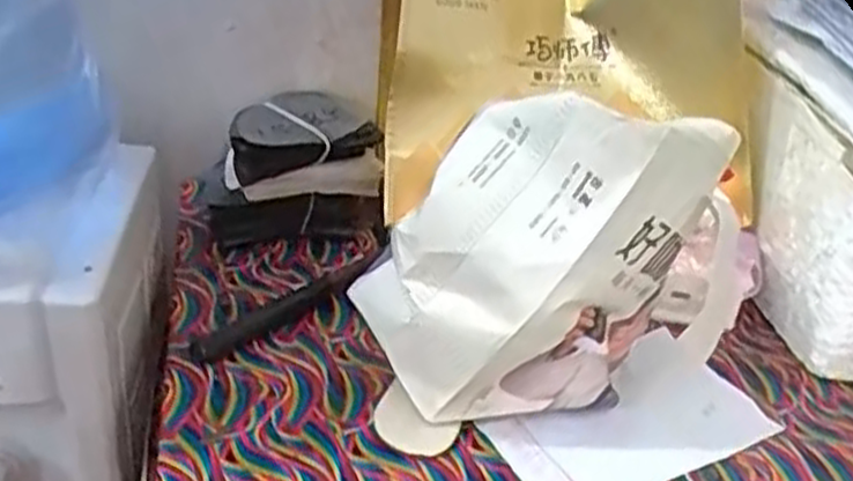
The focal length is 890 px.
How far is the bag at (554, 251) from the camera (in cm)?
59.2
